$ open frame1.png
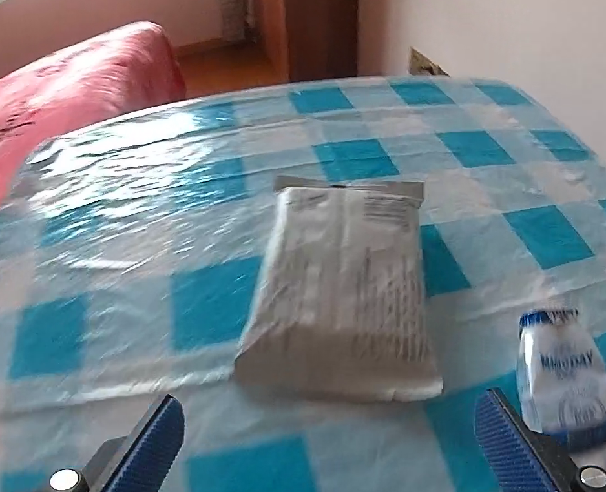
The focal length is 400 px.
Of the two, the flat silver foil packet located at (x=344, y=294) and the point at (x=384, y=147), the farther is the point at (x=384, y=147).
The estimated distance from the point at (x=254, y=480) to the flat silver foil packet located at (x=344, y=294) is 0.096 meters.
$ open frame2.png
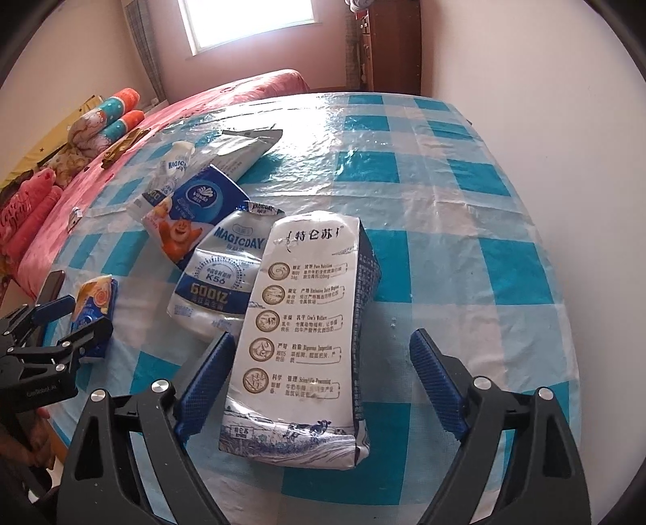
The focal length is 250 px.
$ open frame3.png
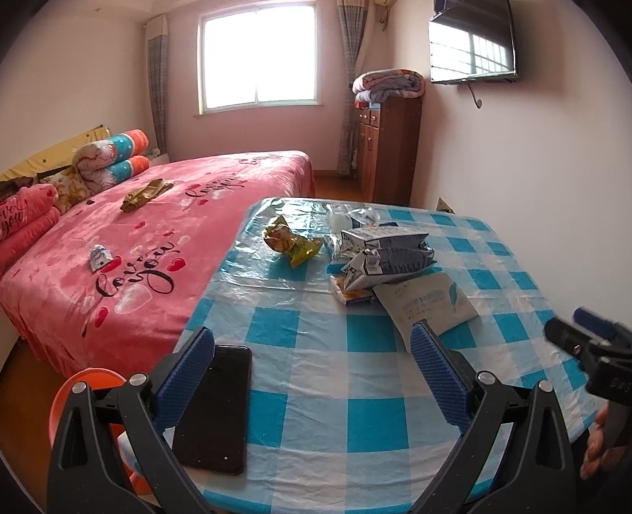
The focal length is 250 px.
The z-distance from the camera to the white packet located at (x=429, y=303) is 0.272 meters.
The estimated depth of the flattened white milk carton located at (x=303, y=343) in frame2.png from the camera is 0.095 meters.
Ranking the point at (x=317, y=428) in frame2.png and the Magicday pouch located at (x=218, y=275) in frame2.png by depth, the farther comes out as the Magicday pouch located at (x=218, y=275) in frame2.png.
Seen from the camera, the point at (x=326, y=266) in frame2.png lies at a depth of 0.113 meters.
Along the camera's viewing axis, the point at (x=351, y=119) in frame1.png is 0.352 meters out.
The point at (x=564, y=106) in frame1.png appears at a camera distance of 0.596 meters.
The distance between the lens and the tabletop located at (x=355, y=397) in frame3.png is 0.204 meters.
